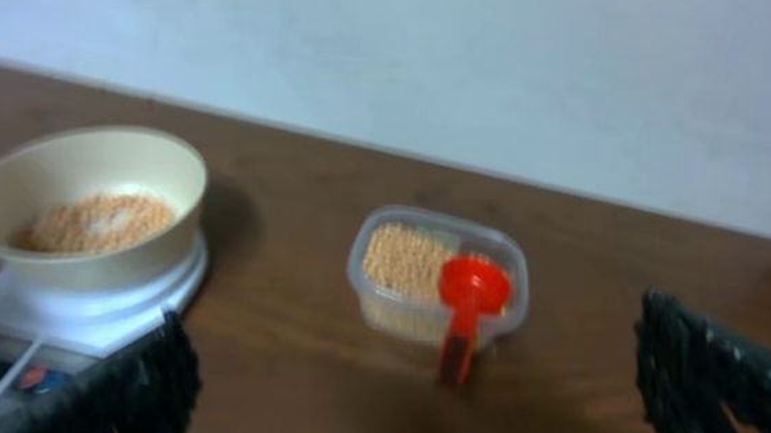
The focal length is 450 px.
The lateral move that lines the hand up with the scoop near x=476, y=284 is 6.6 cm right.
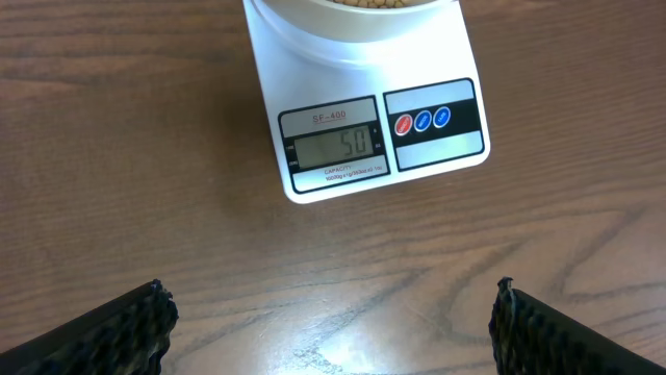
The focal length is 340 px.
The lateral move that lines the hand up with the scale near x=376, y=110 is 2.8 cm right.
